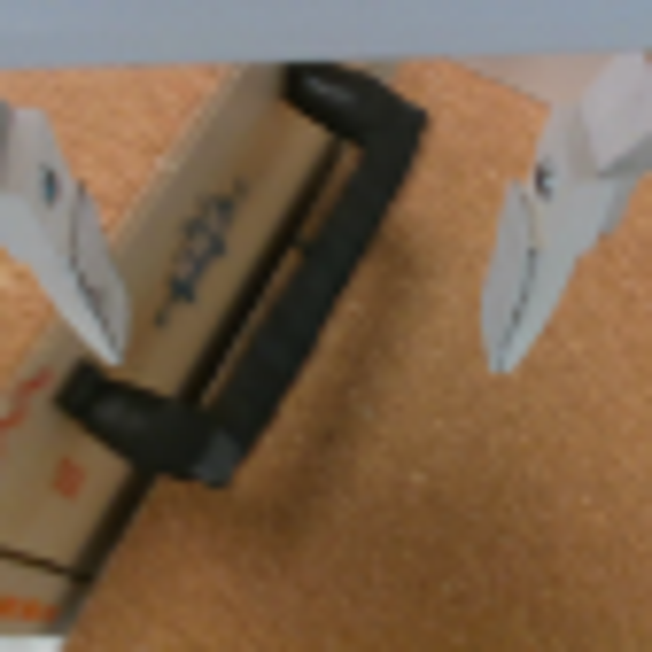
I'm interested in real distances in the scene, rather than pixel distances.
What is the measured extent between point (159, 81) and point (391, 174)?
0.12 meters

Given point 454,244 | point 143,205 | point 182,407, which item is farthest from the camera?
point 454,244

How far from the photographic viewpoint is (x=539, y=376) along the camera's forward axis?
0.53 meters

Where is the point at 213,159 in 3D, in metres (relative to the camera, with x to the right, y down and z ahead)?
(-0.053, -0.075, 0.363)

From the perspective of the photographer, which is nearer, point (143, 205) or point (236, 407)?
point (143, 205)

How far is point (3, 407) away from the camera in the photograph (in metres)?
0.28

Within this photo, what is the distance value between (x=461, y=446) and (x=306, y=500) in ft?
0.34

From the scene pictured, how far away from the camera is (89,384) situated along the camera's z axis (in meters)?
0.33

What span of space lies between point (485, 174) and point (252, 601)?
32.9 cm

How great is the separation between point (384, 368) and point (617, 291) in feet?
0.56

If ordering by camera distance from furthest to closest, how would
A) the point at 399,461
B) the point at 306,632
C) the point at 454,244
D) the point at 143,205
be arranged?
the point at 454,244 > the point at 399,461 > the point at 306,632 > the point at 143,205

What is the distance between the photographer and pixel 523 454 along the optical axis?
1.695ft

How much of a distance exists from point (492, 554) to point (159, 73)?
33.5 centimetres

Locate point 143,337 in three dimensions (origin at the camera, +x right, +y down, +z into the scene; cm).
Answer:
(-9.3, 0.5, 39.9)

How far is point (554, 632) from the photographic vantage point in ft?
1.58

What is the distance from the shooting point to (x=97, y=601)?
468mm

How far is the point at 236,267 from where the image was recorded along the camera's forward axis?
0.51 meters

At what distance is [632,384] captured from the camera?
53.8 cm

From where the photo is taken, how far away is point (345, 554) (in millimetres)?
486

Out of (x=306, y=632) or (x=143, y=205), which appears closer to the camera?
(x=143, y=205)

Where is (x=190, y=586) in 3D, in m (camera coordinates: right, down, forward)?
(-0.083, 0.149, 0.473)

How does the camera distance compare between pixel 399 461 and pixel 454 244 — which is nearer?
pixel 399 461

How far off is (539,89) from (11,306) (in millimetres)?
444
